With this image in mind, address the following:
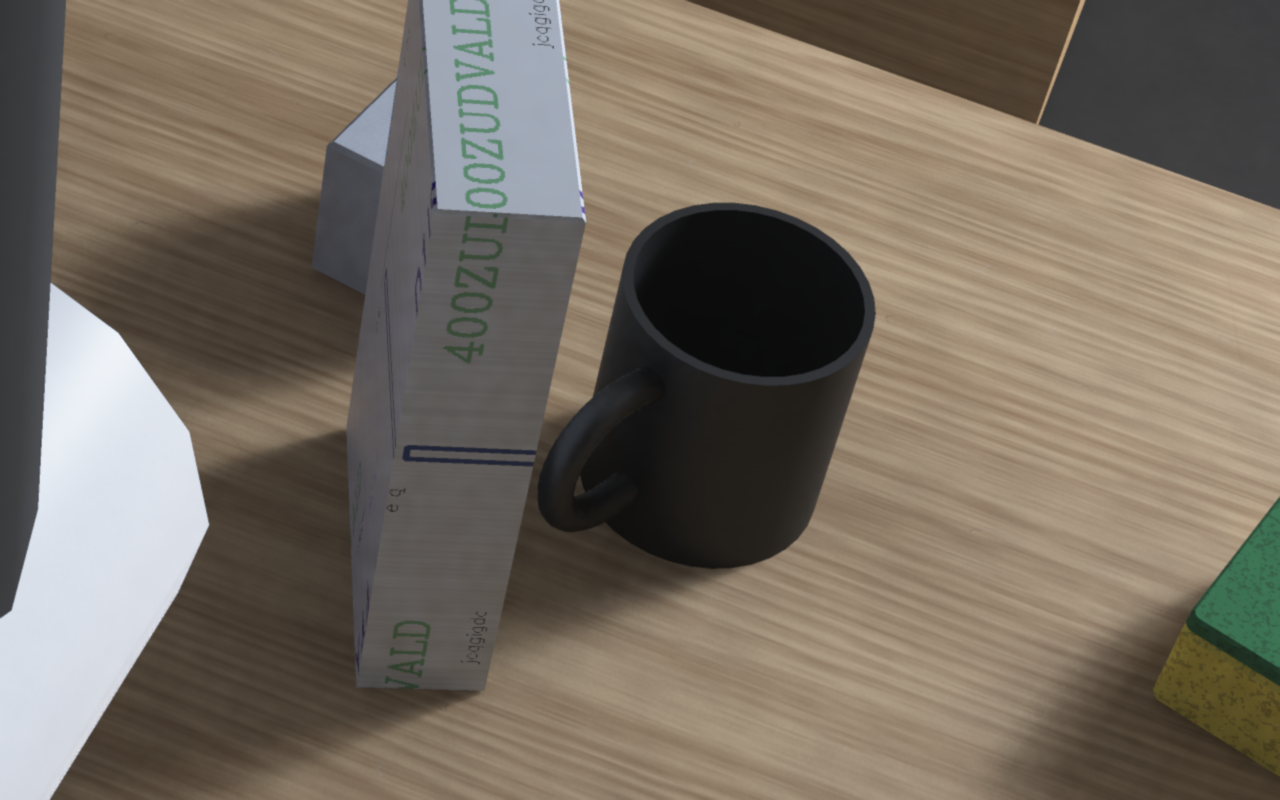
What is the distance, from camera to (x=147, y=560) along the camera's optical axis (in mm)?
525

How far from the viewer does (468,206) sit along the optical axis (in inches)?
25.14

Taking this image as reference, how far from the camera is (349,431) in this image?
812 millimetres

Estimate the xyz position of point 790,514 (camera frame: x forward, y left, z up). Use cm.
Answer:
(80.6, -4.2, -3.2)

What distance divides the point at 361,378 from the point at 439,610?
3.11 inches

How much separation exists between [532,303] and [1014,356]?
0.27m

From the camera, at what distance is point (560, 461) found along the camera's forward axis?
75.5 centimetres

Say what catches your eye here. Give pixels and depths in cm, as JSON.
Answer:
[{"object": "box", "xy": [458, 333], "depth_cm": 66.5}]

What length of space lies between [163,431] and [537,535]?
11.39 inches

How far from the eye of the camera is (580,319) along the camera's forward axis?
0.87 metres

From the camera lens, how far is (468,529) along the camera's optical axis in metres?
0.72

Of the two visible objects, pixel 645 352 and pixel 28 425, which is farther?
pixel 645 352

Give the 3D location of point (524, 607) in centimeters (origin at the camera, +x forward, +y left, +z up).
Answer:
(78.9, 3.2, -5.7)

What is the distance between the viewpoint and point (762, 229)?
80.6 cm

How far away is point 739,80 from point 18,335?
547 millimetres

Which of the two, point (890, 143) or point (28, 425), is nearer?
point (28, 425)

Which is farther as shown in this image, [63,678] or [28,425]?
[63,678]

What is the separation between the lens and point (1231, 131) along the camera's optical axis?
2.05m
